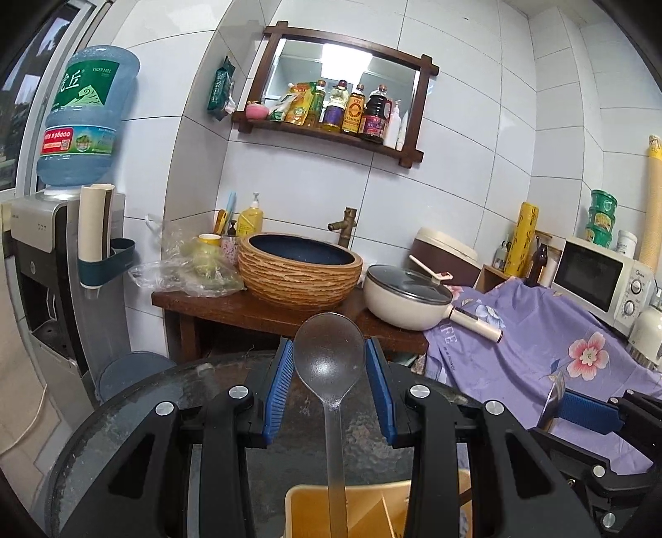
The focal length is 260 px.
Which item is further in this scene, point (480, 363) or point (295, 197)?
point (295, 197)

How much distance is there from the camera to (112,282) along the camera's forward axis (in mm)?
557

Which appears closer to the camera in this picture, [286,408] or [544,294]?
[286,408]

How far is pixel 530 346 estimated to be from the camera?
626 mm

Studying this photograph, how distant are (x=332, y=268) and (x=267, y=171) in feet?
1.82

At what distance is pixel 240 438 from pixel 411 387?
5.9cm

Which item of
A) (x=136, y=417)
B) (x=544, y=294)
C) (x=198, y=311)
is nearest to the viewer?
(x=136, y=417)

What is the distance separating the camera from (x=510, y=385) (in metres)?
0.56

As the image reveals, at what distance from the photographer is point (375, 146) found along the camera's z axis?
86.2 centimetres

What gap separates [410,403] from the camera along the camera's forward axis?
7.2 centimetres

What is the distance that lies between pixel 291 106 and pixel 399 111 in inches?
17.79

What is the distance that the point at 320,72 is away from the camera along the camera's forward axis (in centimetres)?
83.8

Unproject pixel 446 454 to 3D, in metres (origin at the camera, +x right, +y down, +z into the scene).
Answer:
(0.030, 0.048, 0.048)

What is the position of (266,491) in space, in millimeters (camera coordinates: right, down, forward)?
(-77, 261, 207)

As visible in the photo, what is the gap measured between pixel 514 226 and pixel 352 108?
3.284ft

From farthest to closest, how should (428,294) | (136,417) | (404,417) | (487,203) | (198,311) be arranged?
(487,203), (428,294), (198,311), (136,417), (404,417)

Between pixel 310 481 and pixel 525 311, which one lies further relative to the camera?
pixel 525 311

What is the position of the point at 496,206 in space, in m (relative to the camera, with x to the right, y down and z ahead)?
(0.826, -0.319, 1.049)

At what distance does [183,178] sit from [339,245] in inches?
24.03

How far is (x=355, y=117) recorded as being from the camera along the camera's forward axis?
82.7 centimetres

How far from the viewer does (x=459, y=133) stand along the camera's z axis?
939 millimetres

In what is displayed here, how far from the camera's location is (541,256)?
0.79 metres

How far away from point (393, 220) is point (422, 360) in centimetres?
59.7
